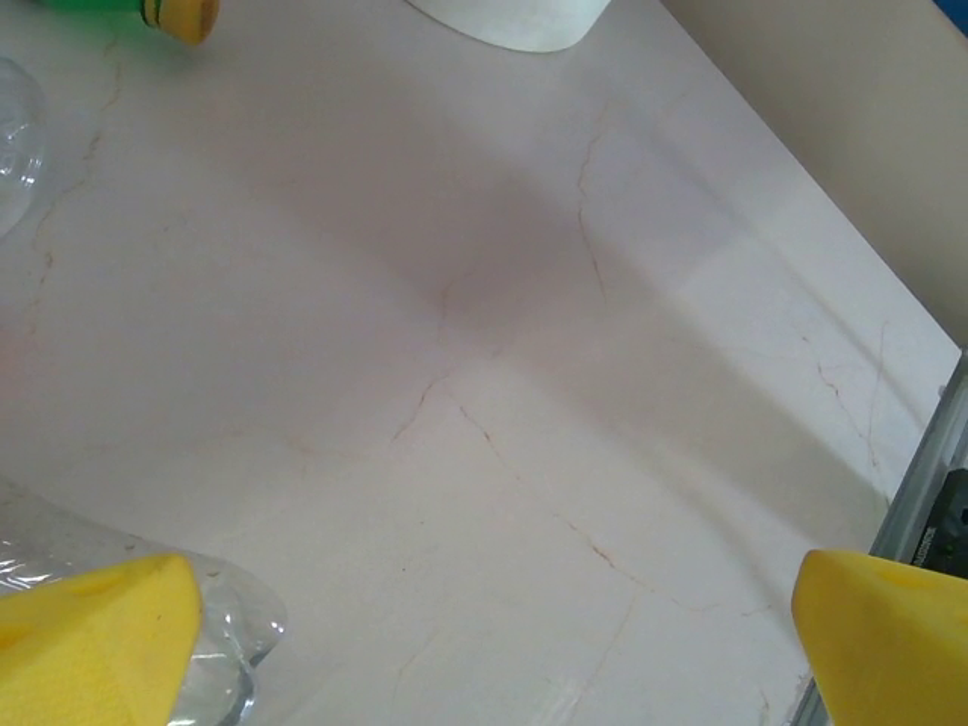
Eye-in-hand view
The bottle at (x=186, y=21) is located 284 millimeters from the end effector's fingertips.
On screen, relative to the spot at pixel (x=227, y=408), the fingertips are lower.
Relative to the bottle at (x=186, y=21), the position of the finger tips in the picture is lower.
